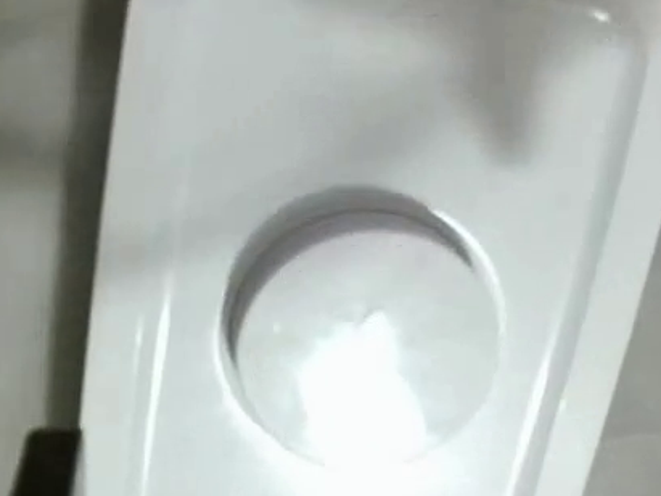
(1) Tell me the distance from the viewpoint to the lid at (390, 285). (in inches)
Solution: 10.0 in
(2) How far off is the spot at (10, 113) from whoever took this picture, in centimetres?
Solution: 24.7 cm
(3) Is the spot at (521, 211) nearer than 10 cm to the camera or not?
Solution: no
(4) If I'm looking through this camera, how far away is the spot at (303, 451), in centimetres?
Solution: 26.4 cm
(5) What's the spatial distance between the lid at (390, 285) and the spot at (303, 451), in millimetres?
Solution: 43 mm
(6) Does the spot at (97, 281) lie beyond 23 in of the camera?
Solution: no
